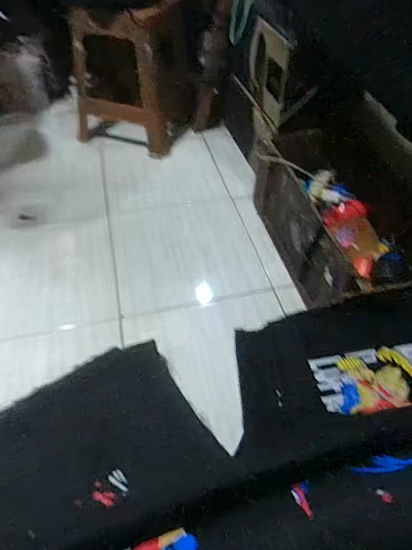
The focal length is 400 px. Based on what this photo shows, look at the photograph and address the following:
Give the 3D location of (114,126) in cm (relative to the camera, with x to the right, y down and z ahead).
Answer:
(-34.6, -56.2, 151.0)

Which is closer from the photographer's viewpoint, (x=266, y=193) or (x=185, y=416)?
(x=185, y=416)

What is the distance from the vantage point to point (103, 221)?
4.140 ft

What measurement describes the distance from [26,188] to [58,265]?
0.413m

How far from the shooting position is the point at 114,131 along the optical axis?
1.519 metres

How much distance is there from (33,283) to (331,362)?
2.505ft

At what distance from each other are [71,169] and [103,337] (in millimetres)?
728

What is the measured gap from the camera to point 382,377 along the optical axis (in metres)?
0.780

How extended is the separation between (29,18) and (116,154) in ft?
2.650

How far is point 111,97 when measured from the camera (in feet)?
4.774

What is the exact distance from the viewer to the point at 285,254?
3.800ft

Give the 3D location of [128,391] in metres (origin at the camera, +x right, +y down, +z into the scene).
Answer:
(-0.151, 0.227, 0.823)

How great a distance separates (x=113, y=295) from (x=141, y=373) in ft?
0.952

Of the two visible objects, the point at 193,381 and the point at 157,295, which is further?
the point at 157,295

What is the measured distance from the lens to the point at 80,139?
1557 mm

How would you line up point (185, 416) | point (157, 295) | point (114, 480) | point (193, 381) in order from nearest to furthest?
point (114, 480) → point (185, 416) → point (193, 381) → point (157, 295)

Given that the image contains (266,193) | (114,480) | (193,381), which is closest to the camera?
(114,480)

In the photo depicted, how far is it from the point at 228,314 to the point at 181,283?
6.30 inches

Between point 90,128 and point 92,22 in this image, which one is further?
point 90,128

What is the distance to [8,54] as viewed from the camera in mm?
1550

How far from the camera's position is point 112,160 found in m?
1.466

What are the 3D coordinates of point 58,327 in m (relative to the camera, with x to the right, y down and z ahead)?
(-0.350, 0.122, 1.001)

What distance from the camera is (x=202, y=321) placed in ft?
3.337
